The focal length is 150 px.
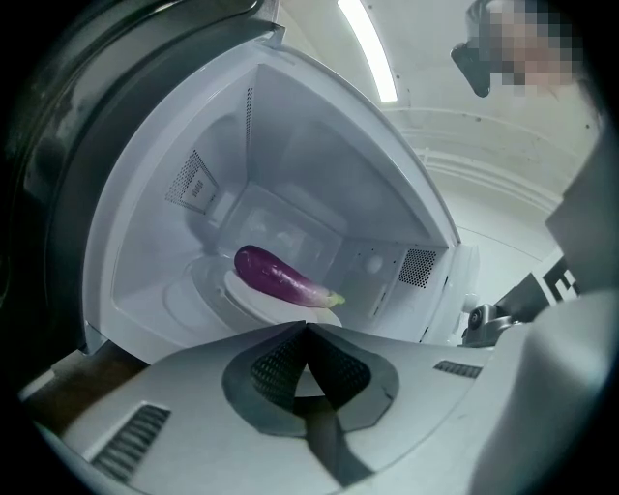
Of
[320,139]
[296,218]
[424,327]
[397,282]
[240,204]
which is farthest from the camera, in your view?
[296,218]

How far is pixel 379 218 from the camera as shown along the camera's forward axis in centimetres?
19.7

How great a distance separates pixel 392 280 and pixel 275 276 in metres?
0.18

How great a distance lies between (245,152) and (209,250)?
17.5 cm

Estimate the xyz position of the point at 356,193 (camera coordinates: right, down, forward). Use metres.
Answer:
(0.058, -0.068, 0.172)

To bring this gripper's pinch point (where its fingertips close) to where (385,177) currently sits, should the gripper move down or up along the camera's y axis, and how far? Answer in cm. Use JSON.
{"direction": "up", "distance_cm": 11.7}

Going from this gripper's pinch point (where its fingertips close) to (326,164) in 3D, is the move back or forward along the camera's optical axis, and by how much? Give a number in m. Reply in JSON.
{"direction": "forward", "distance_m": 0.033}

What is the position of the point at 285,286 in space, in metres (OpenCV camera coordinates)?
(-0.028, 0.045, 0.164)

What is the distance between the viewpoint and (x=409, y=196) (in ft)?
0.39

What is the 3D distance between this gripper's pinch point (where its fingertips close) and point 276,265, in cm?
7.8

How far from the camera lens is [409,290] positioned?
18.2 centimetres

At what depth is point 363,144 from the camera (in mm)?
95

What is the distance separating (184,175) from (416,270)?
1.005ft

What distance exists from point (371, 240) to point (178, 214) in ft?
1.04

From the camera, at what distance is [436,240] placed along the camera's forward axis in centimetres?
15.5

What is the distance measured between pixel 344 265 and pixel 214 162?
1.000 feet

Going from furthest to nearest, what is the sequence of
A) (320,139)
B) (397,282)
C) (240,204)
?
(240,204), (397,282), (320,139)

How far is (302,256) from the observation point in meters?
0.36

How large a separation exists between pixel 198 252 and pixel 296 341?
7.66 inches

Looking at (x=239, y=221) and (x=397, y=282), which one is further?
(x=239, y=221)

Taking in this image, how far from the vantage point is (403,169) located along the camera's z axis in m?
0.10

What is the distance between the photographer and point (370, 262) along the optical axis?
0.27m

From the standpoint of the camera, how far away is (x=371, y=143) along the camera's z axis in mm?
91

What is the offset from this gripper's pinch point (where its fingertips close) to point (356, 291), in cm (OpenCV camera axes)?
(8.1, 3.1, 15.7)

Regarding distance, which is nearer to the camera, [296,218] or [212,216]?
[212,216]

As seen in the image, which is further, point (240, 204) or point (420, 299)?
point (240, 204)

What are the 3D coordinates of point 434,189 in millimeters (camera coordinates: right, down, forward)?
(134, -63, 122)
